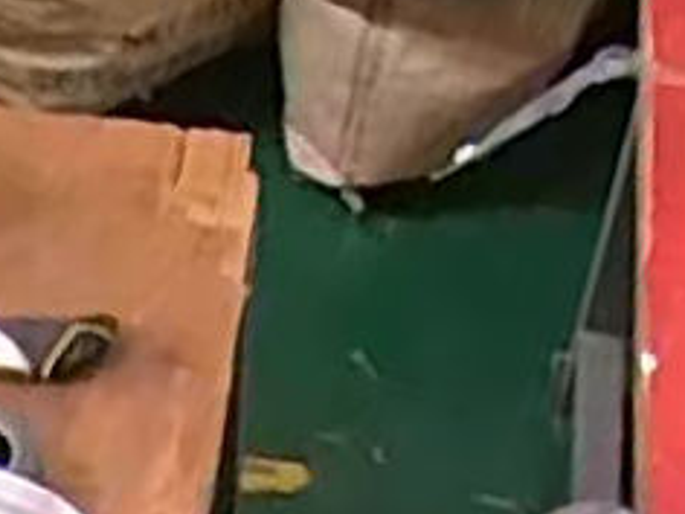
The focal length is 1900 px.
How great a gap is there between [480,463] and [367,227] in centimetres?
25.8

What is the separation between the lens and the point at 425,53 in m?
1.773

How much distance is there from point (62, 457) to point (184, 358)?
0.098 metres

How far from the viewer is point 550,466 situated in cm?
171.3

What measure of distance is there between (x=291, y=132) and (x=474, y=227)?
266mm

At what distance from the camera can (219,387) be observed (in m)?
1.027

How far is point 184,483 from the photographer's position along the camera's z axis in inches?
37.76

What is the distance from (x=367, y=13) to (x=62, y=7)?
0.292m

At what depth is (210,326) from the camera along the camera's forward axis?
1032 millimetres

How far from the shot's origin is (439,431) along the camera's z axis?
1697 mm

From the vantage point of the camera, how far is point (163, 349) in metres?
1.027

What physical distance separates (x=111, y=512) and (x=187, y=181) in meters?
0.208

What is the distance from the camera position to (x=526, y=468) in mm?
1717

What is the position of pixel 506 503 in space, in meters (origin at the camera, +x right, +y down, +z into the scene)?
(0.145, 0.219, 1.695)

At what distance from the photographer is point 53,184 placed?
1035 mm

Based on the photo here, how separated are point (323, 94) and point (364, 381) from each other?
30.8 centimetres

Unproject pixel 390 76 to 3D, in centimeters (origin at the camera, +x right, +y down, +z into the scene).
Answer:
(4.6, -17.2, 180.9)

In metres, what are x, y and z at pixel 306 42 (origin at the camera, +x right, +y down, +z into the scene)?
(-0.035, -0.205, 1.805)
